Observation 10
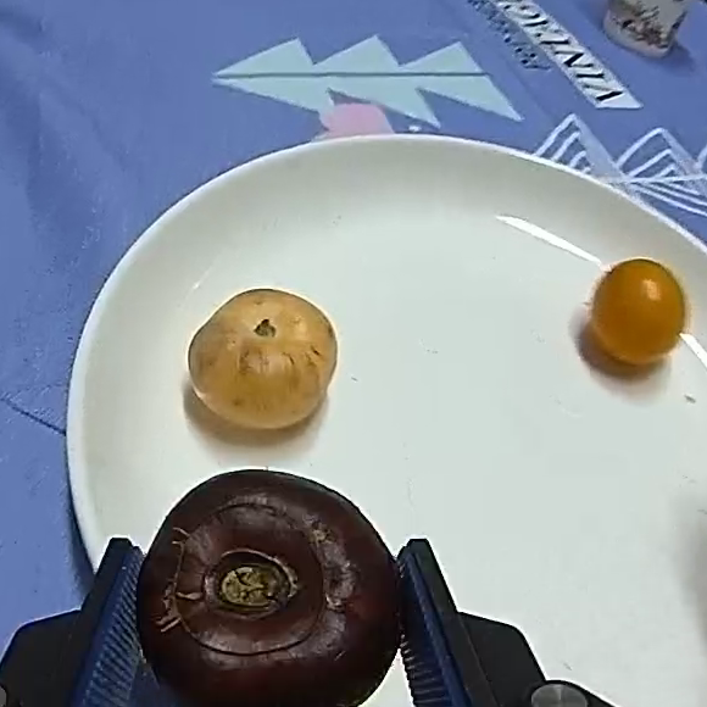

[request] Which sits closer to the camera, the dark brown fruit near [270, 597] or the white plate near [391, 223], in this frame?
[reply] dark brown fruit
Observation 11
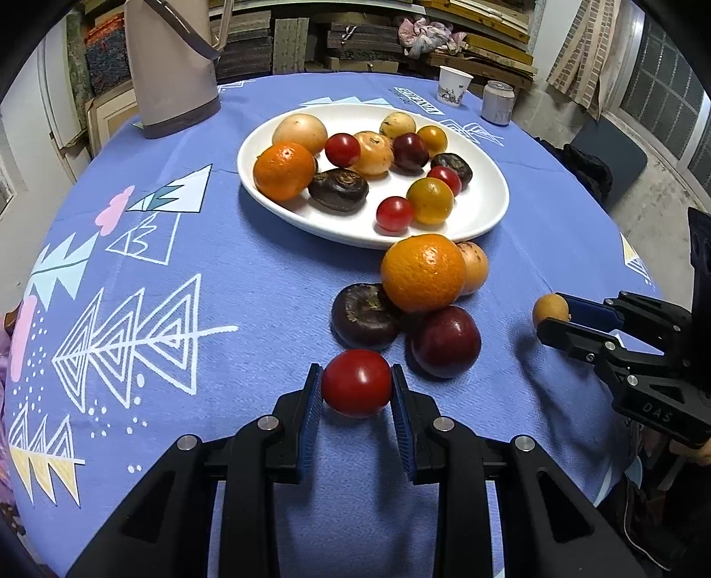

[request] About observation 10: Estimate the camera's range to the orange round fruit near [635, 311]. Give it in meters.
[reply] 0.237
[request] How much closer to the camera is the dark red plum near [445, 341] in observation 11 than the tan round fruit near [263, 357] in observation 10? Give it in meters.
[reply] 0.078
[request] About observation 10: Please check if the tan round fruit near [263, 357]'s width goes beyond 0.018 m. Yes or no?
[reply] Yes.
